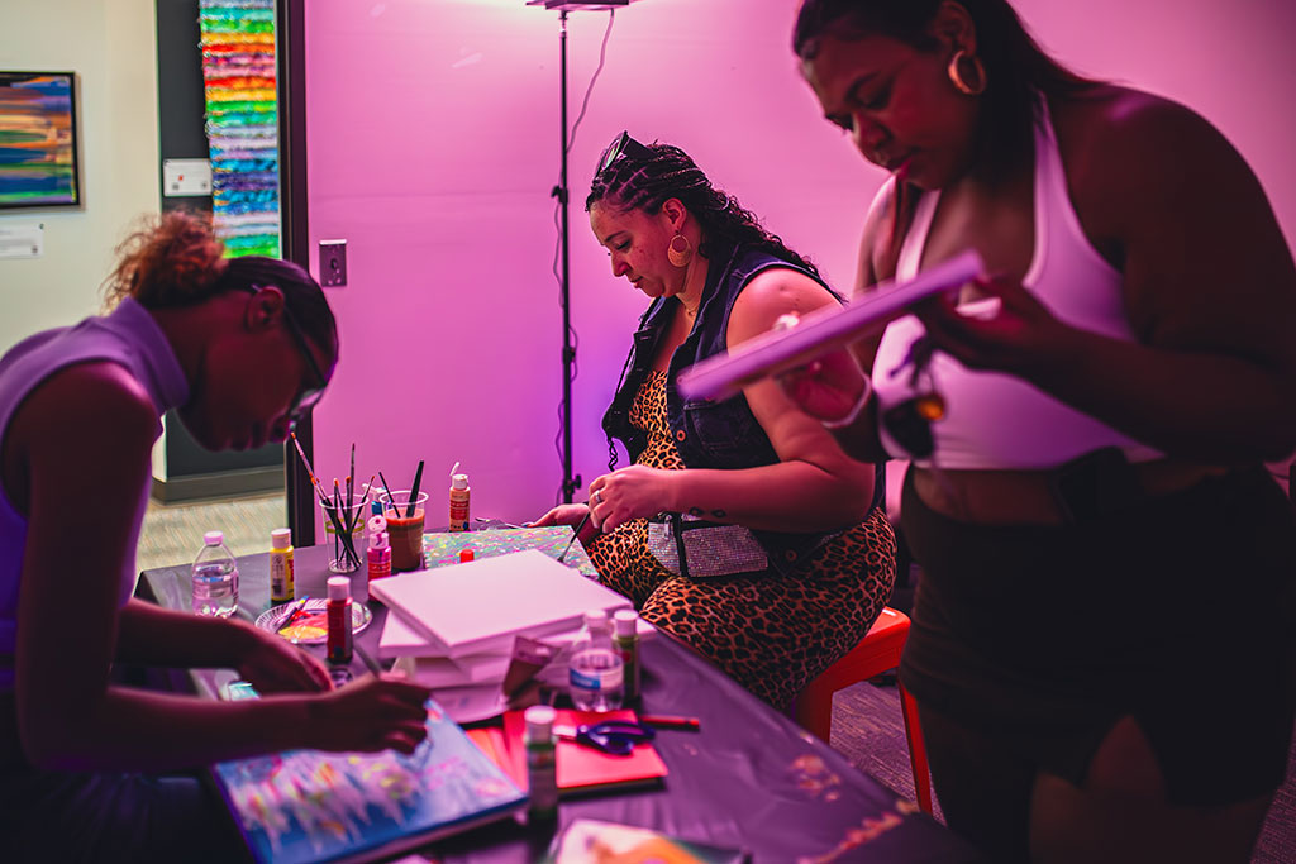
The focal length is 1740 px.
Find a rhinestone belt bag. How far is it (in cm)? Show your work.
Location: (703, 547)
Endpoints: (648, 535), (768, 559)
Apparent span = sqrt((768 - 648)**2 + (559 - 535)**2) = 122 px
Physical span ~ 18.3 cm
Depth = focal length * physical span / apparent span = 1740 * 18.3 / 122 = 261.0 cm
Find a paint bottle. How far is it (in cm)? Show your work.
Location: (541, 764)
Endpoints: (538, 705), (543, 824)
Apparent span = sqrt((543 - 538)**2 + (824 - 705)**2) = 119 px
Physical span ~ 12.5 cm
Depth = focal length * physical span / apparent span = 1740 * 12.5 / 119 = 182.8 cm
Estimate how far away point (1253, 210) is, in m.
1.649
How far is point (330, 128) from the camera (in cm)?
378.9
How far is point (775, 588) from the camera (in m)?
2.538
